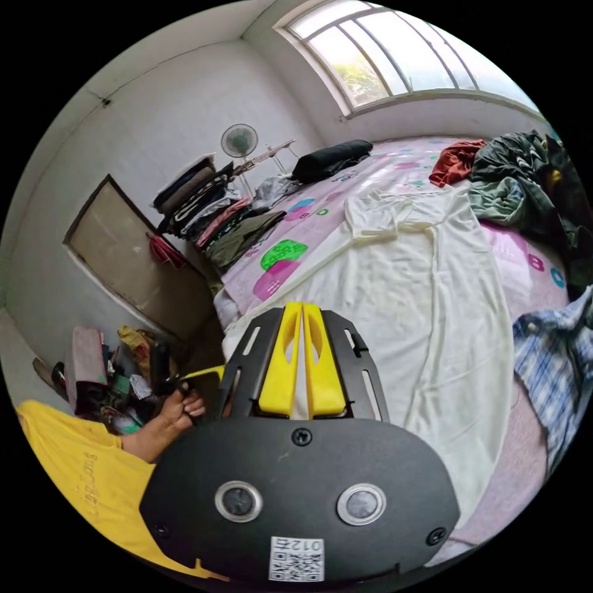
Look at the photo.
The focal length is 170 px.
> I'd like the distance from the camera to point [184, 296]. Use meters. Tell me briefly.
The depth of point [184, 296] is 1.904 m.
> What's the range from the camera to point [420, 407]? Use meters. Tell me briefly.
Along the camera's viewing axis, point [420, 407] is 0.134 m out.
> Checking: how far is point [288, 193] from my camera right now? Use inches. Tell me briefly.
Point [288, 193] appears at a camera distance of 41.4 in.
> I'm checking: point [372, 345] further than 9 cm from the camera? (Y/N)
Y
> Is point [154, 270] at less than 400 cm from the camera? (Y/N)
Y
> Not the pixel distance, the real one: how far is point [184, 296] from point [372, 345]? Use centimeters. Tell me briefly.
The 3D distance between point [184, 296] and point [372, 345] comes to 228.5 cm.
